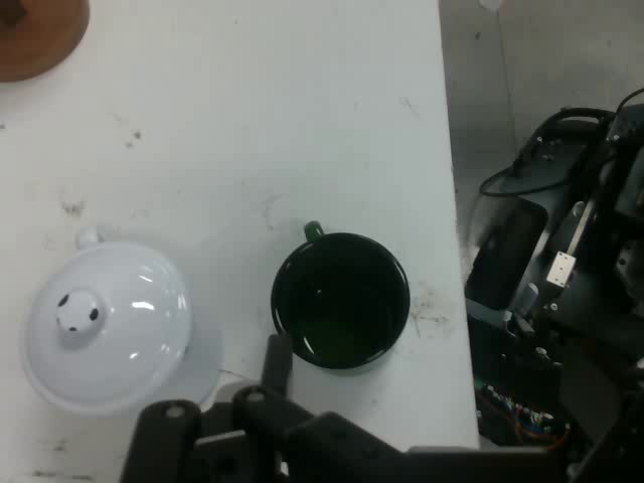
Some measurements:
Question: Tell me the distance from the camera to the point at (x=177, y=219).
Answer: 51.7 centimetres

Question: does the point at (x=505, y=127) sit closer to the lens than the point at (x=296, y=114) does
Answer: No

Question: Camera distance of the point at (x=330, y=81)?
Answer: 55.2 centimetres

